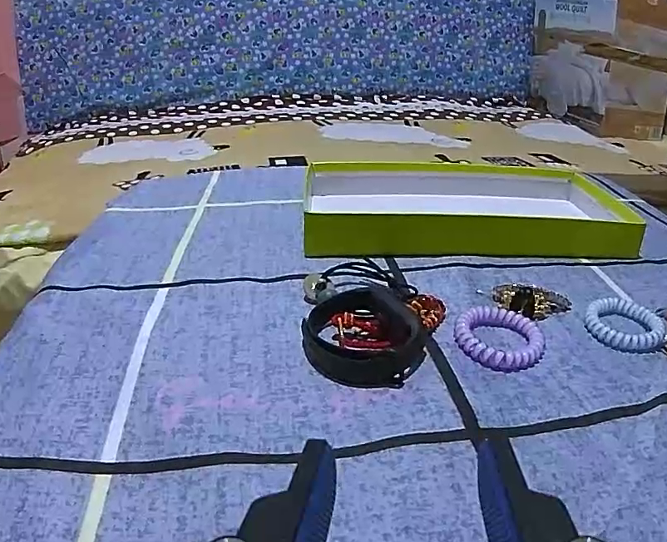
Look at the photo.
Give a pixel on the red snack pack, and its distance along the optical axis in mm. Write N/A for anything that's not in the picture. N/A
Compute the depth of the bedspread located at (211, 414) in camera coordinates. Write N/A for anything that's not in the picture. Approximately 219 mm
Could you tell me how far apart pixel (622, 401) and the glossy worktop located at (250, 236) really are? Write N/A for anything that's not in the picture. N/A
